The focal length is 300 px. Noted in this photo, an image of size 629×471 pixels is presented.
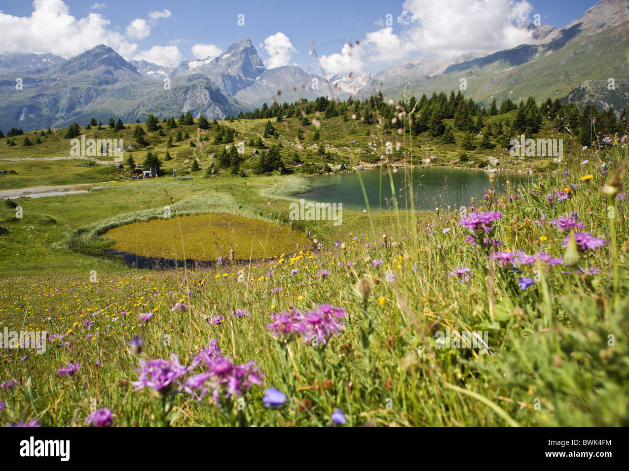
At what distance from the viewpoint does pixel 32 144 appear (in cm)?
7497

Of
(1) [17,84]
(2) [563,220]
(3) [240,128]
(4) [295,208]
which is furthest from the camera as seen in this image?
(3) [240,128]

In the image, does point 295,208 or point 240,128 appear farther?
point 240,128

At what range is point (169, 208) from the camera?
2295 cm

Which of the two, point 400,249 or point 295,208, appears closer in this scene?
point 400,249

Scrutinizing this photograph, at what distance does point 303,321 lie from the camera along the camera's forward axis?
1.30 metres

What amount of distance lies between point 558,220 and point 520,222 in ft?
2.43

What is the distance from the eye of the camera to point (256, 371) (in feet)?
3.99

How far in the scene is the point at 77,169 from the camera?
187 feet

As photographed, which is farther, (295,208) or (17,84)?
(17,84)

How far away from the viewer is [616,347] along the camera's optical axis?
0.78m

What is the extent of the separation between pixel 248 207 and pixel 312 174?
28.1 meters

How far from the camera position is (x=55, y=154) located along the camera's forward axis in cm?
6931

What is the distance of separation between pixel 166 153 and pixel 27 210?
1581 inches

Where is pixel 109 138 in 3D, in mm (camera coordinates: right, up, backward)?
(-52457, 24856, -75896)

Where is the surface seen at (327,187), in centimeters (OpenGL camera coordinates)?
(171, 612, -3790)

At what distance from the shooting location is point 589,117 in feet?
114

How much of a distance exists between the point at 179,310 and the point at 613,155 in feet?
23.0

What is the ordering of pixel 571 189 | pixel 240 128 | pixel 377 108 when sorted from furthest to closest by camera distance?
pixel 240 128, pixel 571 189, pixel 377 108

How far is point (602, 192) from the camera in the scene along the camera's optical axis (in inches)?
116

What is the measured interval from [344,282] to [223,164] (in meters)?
52.9

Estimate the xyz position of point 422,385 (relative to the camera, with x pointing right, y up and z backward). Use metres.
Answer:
(0.43, -0.60, -1.18)

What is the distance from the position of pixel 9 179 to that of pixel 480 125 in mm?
89675
